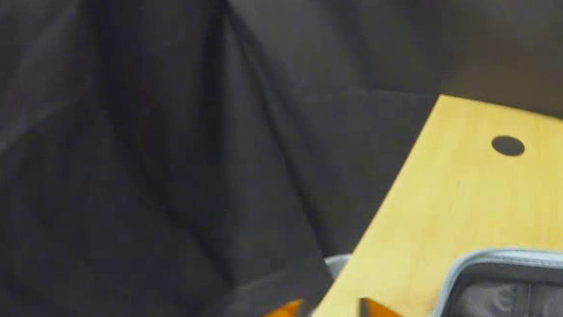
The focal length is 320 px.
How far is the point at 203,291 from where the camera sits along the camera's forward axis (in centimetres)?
79.4

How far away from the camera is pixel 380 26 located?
0.393 m

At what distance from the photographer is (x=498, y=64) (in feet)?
1.073

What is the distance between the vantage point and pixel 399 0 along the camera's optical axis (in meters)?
0.346

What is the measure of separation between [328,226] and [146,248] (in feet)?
1.610

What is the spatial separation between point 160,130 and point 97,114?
0.493 ft

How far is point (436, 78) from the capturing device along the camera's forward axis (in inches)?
15.85

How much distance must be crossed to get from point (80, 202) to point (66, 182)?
6.0 centimetres

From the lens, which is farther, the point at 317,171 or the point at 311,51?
the point at 317,171

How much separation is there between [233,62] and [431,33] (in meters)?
0.357

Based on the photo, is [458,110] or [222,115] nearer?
[458,110]

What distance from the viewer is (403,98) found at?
0.457 metres

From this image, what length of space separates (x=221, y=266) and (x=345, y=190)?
43.2 centimetres

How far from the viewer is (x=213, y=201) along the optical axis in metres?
0.764

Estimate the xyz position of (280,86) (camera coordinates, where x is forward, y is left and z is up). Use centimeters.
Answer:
(56.5, 0.5, 15.2)

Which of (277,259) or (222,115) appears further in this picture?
(277,259)

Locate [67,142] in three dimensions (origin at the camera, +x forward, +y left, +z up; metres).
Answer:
(0.495, 0.417, 0.043)

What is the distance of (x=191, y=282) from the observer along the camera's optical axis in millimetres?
770

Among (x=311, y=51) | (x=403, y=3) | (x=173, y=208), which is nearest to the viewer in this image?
(x=403, y=3)

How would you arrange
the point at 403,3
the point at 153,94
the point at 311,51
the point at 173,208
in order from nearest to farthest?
the point at 403,3 → the point at 311,51 → the point at 153,94 → the point at 173,208

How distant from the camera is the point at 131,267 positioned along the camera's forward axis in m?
0.656

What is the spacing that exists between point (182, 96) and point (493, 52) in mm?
573

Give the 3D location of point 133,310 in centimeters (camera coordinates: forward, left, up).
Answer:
(66.5, 41.4, -44.1)
